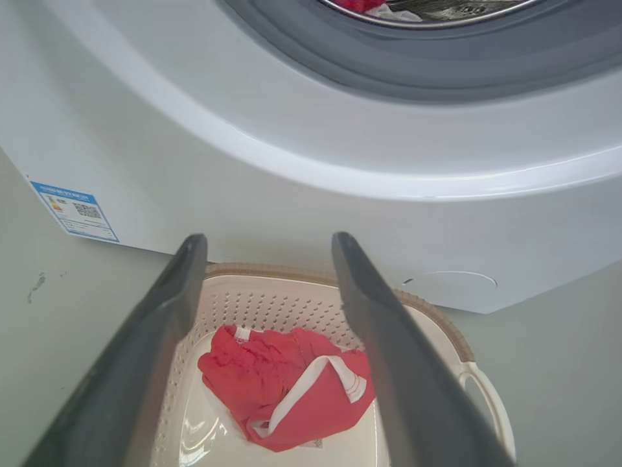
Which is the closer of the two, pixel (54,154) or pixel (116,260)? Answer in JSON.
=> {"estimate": "pixel (54,154)"}
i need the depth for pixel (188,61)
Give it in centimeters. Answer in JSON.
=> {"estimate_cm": 20.7}
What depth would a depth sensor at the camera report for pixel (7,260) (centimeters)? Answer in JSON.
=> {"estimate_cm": 39.5}
